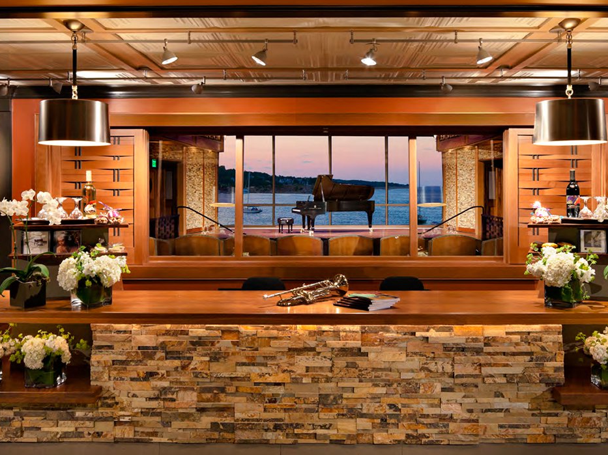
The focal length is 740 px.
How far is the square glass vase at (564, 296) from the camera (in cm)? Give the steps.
Edge pixels: (544, 299), (584, 291)
Physical span ≈ 25.5 cm
Apparent span = √((584 − 544)² + (299 − 291)²) = 41 px
Distance from the camera = focal length × physical span ÷ apparent span = 740 × 25.5 ÷ 41 = 460.2 cm
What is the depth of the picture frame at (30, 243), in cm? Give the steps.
Edge pixels: (14, 243), (49, 243)
Physical span ≈ 26.6 cm
Apparent span = 49 − 14 = 35 px
Distance from the camera = focal length × physical span ÷ apparent span = 740 × 26.6 ÷ 35 = 562.4 cm
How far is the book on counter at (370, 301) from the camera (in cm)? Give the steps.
Edge pixels: (334, 302), (398, 302)
Physical span ≈ 38.9 cm
Apparent span = 398 − 334 = 64 px
Distance from the camera = focal length × physical span ÷ apparent span = 740 × 38.9 ÷ 64 = 449.8 cm
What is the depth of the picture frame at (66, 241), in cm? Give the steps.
Edge pixels: (51, 241), (80, 241)
Physical span ≈ 21.6 cm
Apparent span = 80 − 51 = 29 px
Distance from the camera = focal length × physical span ÷ apparent span = 740 × 21.6 ÷ 29 = 551.2 cm
